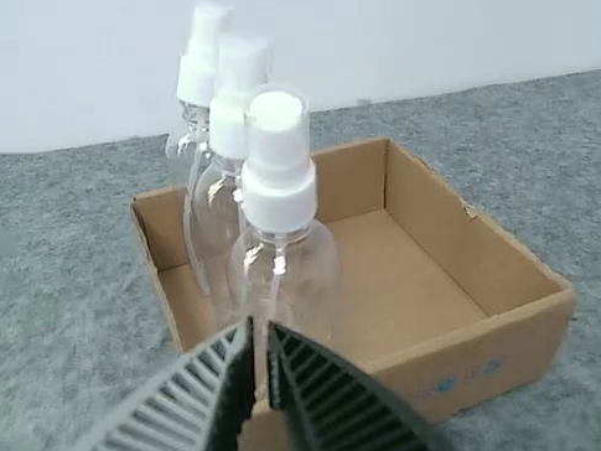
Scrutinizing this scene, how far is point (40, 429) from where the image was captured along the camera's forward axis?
1.068ft

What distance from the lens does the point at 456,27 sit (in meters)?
0.571

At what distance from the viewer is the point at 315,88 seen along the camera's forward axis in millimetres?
580

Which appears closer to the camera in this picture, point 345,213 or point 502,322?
point 502,322

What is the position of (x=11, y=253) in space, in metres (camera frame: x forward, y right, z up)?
(0.425, -0.216, -0.021)

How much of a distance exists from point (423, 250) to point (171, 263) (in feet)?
0.607

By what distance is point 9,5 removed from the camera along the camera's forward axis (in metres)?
0.453

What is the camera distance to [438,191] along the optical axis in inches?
14.82

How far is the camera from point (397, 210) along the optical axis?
43.0 cm

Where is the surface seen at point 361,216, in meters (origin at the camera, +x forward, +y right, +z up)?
(0.439, 0.048, 0.007)

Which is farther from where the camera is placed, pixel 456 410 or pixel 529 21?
pixel 529 21

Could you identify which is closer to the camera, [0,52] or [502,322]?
[502,322]

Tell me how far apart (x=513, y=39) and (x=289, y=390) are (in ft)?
1.897

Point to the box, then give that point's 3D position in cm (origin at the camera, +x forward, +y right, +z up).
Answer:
(476, 296), at (37.2, 11.7, -4.7)

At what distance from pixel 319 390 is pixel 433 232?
30.6 centimetres

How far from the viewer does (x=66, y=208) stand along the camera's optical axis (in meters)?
0.459

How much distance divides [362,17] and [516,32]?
17.1cm

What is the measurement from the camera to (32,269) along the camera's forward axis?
1.358 ft
